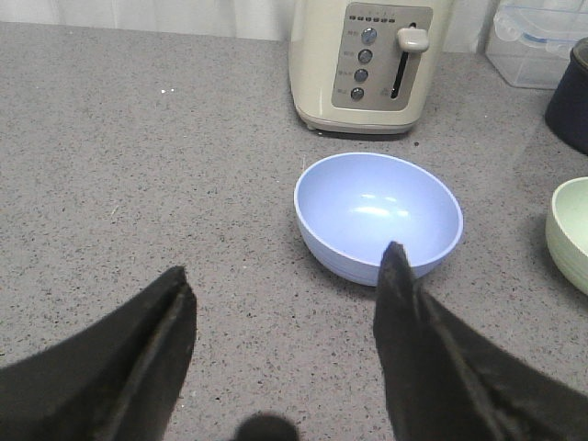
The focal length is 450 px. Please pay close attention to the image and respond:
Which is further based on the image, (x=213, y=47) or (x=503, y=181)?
(x=213, y=47)

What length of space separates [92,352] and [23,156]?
0.456 metres

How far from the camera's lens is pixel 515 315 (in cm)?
35.8

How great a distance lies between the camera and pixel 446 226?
14.33 inches

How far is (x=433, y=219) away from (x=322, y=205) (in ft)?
0.314

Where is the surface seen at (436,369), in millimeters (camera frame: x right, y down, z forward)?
(26, 32, 84)

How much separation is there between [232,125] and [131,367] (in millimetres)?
466

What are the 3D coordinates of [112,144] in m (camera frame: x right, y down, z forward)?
(-0.194, -0.059, 0.482)

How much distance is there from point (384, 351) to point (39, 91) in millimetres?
576

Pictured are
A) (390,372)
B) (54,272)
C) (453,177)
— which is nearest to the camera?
(390,372)

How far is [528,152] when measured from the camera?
53.2 centimetres

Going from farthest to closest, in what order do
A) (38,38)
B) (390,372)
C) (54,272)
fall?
(38,38) > (54,272) > (390,372)

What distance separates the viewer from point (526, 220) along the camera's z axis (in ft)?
1.459

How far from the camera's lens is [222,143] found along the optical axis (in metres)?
0.500

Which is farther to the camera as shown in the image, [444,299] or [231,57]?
[231,57]

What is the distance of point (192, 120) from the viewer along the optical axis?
52.9 centimetres

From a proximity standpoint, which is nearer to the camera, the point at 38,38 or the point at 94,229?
the point at 94,229

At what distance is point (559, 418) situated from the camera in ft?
0.205

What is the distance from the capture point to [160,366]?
0.089m

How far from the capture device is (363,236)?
0.406 metres

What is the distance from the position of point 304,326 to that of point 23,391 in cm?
28.3

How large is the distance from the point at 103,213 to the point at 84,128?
0.145 meters

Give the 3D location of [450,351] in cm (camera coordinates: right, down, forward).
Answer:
(2.8, 2.7, 8.1)
